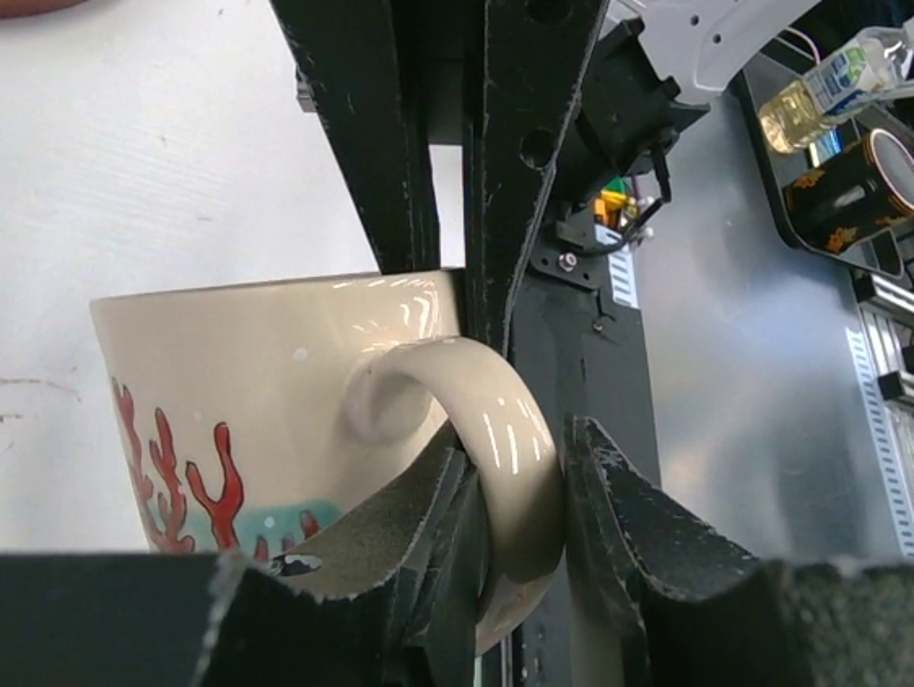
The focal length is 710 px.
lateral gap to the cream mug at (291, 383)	left: 5 centimetres
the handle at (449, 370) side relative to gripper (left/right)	left
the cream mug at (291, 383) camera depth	15 centimetres
